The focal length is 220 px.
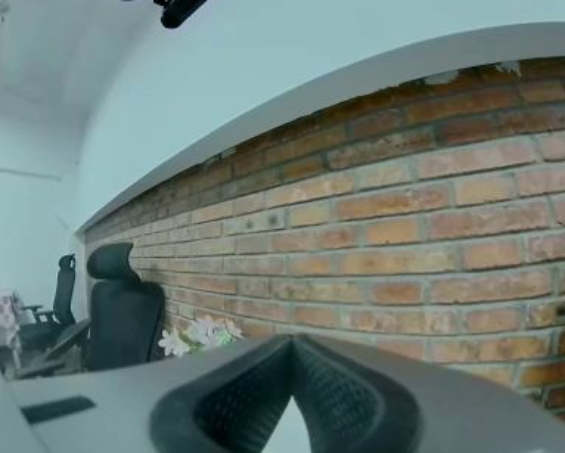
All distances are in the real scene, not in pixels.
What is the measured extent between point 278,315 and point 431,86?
0.642 metres

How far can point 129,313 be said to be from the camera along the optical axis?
0.891 metres

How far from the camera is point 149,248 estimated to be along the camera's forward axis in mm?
1022

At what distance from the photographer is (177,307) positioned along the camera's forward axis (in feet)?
2.753

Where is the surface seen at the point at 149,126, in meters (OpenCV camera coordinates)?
(-0.553, -0.416, 0.801)

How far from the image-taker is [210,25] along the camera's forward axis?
0.619 m

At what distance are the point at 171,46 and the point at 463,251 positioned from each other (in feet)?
4.285

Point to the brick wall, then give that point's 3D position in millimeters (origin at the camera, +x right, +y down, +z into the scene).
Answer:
(474, 188), at (347, -69, 326)

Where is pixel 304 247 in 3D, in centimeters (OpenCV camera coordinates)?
(5.2, 4.9, 52.4)

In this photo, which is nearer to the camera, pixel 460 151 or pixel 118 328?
pixel 460 151

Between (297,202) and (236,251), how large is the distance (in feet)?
0.803

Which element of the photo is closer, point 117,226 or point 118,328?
point 118,328

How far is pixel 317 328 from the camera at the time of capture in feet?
1.607

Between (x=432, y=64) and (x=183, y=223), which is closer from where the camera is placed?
(x=432, y=64)

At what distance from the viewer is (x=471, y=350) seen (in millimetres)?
304

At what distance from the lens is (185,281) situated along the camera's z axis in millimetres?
814

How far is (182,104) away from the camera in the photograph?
645mm

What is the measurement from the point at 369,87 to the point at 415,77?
9.3 centimetres
